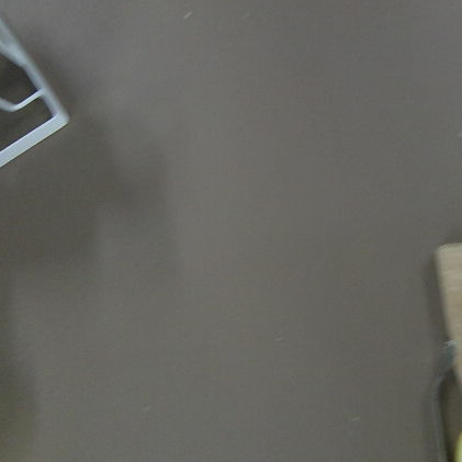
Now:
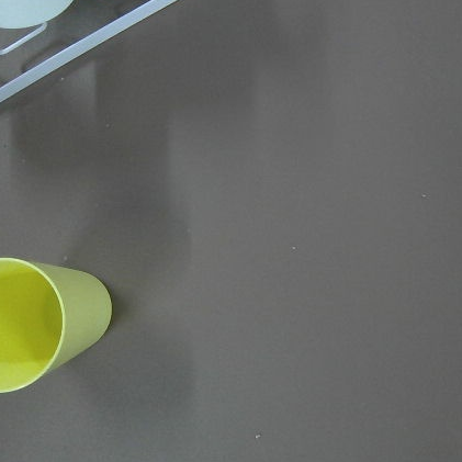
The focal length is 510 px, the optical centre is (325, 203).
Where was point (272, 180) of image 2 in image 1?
[117, 340]
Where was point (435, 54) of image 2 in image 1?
[281, 187]
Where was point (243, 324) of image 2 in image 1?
out of view
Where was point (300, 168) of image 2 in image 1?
[146, 323]
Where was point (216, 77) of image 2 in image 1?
[57, 233]
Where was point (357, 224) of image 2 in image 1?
[208, 381]
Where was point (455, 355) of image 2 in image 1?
out of view
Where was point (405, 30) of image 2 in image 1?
[249, 165]
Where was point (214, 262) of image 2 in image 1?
[57, 439]
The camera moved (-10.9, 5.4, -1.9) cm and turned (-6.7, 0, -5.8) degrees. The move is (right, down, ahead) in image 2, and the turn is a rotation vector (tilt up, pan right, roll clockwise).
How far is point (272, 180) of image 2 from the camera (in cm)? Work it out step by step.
Same point in image 1: (117, 340)
Lens distortion: small
With the camera's turn undone = (117, 340) rotated by (6.7, 0, 5.8) degrees = (112, 257)
Disparity in x = 112 - 272 = -160 px
Pixels from centre = 112 - 325 = -213 px
Depth = (focal length * move right - pixels from centre * move ahead) / disparity = (510 * (-10.9) - (-213) * (-1.9)) / (-160) = (-5559 - 404.7) / (-160) = -5963.7 / (-160) = 37.3 cm
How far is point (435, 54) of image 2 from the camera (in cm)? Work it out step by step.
Same point in image 1: (281, 187)
Lens distortion: small
With the camera's turn undone = (281, 187) rotated by (6.7, 0, 5.8) degrees = (285, 122)
Disparity in x = 285 - 435 = -150 px
Pixels from centre = 285 - 325 = -40 px
Depth = (focal length * move right - pixels from centre * move ahead) / disparity = (510 * (-10.9) - (-40) * (-1.9)) / (-150) = (-5559 - 76) / (-150) = -5635 / (-150) = 37.6 cm
